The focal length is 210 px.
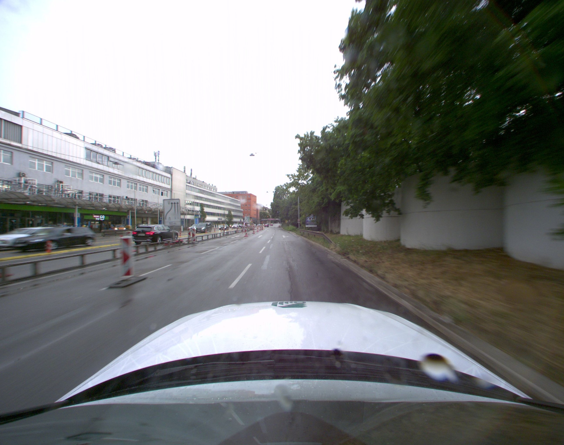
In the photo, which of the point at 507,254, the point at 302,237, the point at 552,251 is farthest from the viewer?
the point at 302,237

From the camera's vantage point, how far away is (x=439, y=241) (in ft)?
24.3

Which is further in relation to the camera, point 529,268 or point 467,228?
point 467,228

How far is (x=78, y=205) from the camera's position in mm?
31308

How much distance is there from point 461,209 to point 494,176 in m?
2.57

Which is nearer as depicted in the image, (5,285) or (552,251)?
(552,251)

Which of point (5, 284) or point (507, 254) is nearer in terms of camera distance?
point (507, 254)

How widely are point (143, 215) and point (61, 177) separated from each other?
19060mm

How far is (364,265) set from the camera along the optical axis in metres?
6.91

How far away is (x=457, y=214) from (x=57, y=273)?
44.0 ft

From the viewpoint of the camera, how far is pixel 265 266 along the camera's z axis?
7489 millimetres

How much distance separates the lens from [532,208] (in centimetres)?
446

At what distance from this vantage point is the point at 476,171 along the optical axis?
5350 millimetres

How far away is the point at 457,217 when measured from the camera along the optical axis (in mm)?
6985

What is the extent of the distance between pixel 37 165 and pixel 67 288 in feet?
144

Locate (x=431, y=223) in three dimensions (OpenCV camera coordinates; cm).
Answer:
(529, 7, 765)

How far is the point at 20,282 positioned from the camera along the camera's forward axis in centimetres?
591

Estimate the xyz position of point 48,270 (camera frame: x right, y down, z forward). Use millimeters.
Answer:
(-7914, 1628, 7030)

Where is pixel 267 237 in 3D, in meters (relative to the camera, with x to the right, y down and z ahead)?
(-2.00, 1.79, 23.30)

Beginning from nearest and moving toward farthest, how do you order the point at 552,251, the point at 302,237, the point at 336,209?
the point at 552,251, the point at 336,209, the point at 302,237

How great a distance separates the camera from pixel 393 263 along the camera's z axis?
685 centimetres

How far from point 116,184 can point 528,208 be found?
2380 inches

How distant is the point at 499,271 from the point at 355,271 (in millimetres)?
3194
